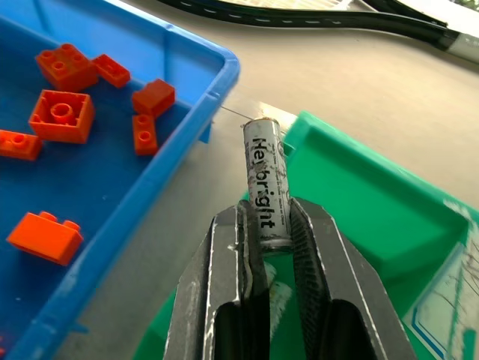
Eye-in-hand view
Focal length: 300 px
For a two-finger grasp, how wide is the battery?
1.3 cm

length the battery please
4.6 cm

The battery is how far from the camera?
9.7 cm

